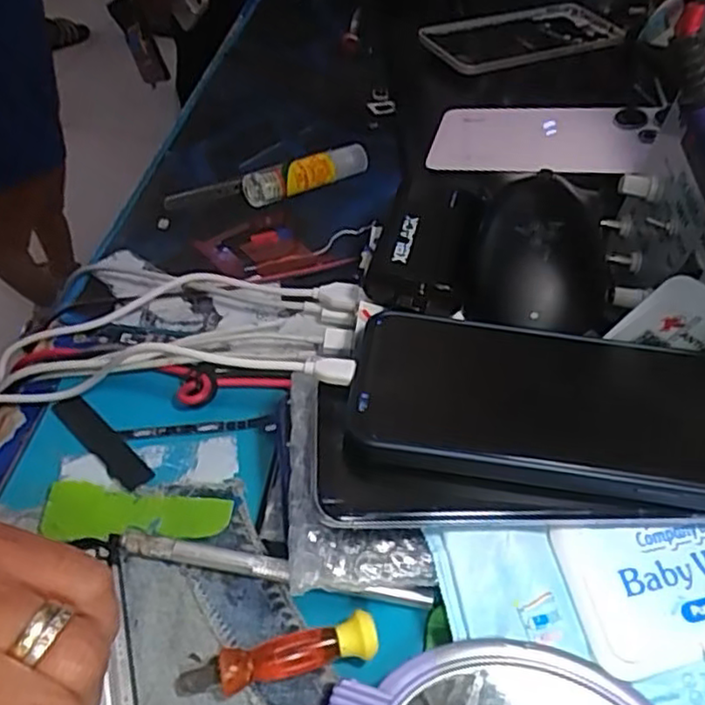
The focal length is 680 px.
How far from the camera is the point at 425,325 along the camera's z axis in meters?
0.302

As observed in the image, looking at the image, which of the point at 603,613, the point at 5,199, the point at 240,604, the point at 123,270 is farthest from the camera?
the point at 5,199

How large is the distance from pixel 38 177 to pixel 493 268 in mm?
1311

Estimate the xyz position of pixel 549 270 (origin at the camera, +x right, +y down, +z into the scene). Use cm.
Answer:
(9.3, -3.8, 31.5)

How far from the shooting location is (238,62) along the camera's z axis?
0.612 meters

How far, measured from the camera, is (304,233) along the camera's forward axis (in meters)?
0.426

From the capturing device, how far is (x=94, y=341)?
360mm

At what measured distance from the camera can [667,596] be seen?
0.765 feet

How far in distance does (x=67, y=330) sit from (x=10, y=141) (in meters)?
1.208

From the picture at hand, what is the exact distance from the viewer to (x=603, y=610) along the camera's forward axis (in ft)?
0.756

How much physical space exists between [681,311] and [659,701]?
0.491ft

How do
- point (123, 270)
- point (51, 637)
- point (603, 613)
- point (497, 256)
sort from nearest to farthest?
point (51, 637)
point (603, 613)
point (497, 256)
point (123, 270)

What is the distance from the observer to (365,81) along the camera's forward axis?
1.904 ft

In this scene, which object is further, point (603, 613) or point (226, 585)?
point (226, 585)

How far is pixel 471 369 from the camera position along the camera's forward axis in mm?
309

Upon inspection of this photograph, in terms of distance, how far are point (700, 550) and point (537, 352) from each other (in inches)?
4.00

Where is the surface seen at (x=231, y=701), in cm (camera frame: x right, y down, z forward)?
(-4.1, 11.8, 23.4)

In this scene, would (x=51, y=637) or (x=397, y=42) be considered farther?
(x=397, y=42)

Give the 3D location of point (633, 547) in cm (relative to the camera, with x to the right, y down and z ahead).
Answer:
(10.2, 7.1, 24.2)

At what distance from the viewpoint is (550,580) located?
0.237m

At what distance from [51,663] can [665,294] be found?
252mm

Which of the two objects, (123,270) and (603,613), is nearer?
(603,613)

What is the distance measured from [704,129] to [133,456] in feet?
0.819
